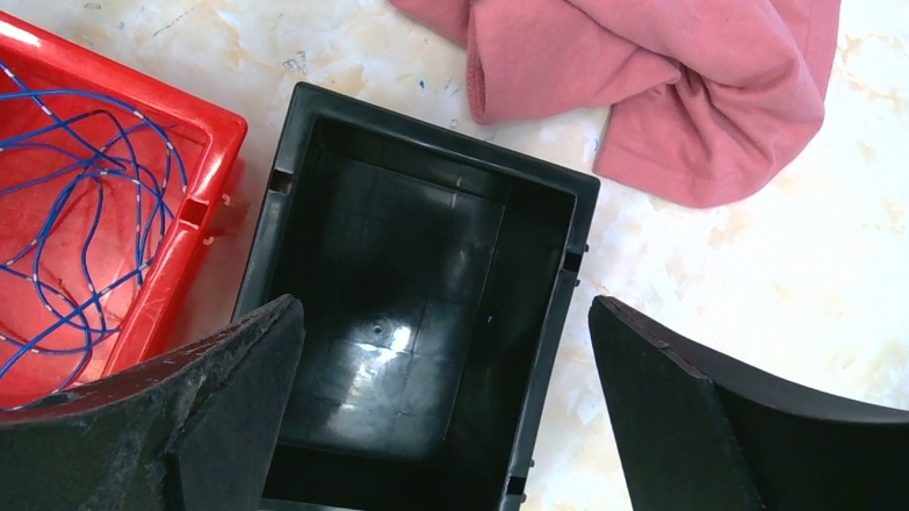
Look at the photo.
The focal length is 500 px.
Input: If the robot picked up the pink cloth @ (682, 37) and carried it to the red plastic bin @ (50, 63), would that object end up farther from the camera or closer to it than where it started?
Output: Closer
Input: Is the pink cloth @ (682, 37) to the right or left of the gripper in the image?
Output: Right
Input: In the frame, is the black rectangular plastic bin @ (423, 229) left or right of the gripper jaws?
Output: Left
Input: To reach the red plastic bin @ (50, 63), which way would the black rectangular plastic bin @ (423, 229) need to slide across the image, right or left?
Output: Left
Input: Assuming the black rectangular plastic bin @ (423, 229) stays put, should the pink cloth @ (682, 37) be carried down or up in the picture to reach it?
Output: Down
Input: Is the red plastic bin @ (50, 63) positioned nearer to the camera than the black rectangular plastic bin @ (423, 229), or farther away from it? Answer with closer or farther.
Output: Closer
